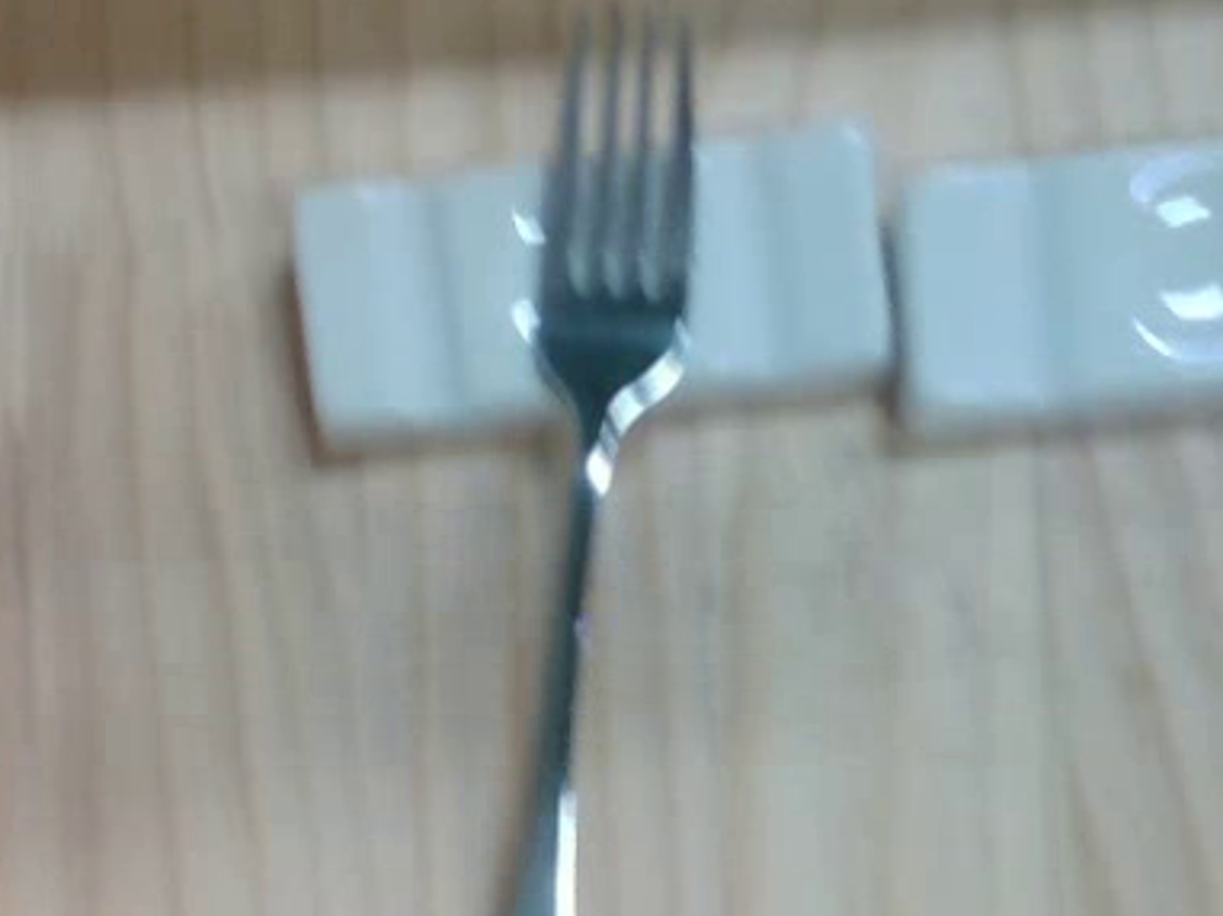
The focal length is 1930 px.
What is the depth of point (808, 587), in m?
0.359
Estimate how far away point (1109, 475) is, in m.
0.359
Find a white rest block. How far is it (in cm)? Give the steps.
Location: (1134, 280)
Edges: (1191, 145), (1217, 397)
Apparent size = sqrt((1217 - 1191)**2 + (397 - 145)**2) = 253 px
Physical size ~ 4.5 cm
Depth = focal length * physical size / apparent size = 1930 * 4.5 / 253 = 34.3 cm
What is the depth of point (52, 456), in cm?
36.9
